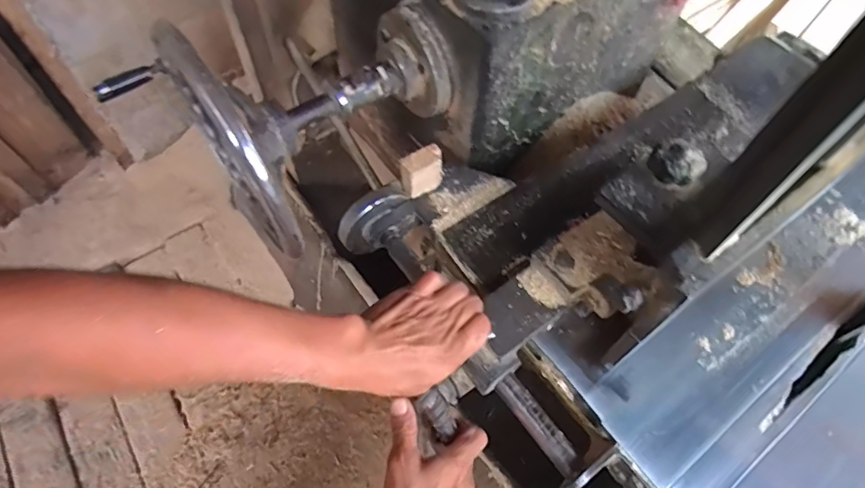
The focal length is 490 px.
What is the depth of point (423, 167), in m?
0.568
